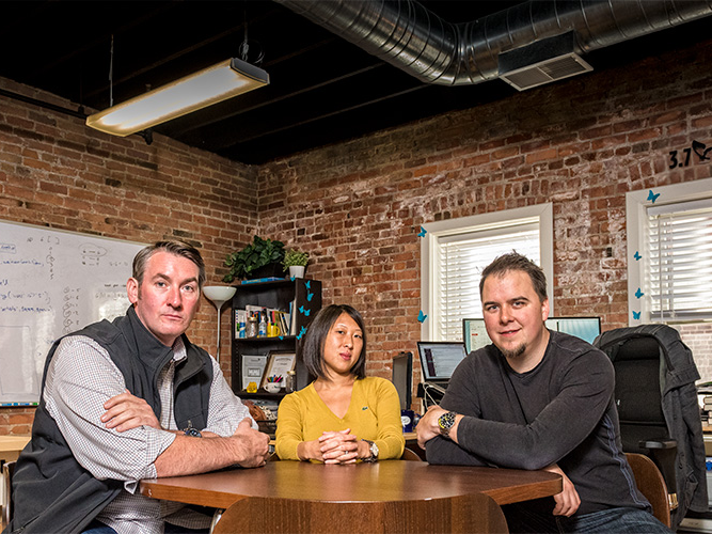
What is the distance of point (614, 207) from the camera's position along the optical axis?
16.1ft

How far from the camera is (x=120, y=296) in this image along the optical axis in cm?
577

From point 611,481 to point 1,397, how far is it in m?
4.37

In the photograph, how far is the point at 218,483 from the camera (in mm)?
1697

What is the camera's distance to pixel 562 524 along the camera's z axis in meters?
2.07

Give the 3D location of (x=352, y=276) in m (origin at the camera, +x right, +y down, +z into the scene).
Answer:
(-0.03, 0.08, 6.29)

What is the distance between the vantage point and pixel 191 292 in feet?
7.28

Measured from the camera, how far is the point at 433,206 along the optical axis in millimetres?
5858

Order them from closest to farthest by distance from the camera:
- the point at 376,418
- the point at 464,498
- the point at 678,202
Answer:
the point at 464,498, the point at 376,418, the point at 678,202

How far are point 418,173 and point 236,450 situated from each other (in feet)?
14.1

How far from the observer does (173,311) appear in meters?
2.14

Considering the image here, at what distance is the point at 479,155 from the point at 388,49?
6.21ft

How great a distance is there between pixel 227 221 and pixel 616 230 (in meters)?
3.61

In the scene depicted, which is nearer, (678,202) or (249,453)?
(249,453)

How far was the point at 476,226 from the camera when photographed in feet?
18.4

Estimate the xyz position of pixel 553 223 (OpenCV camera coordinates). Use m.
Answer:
(1.43, -0.31, 5.19)

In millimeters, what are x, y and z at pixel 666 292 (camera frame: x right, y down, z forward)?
(2053, 166, 4738)

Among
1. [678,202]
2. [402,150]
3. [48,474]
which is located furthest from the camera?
[402,150]

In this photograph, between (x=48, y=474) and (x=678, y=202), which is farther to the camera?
(x=678, y=202)

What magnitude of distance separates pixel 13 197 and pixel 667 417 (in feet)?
15.2

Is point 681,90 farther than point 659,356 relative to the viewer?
Yes

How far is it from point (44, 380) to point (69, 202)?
395cm

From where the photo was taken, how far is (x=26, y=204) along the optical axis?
5.34m
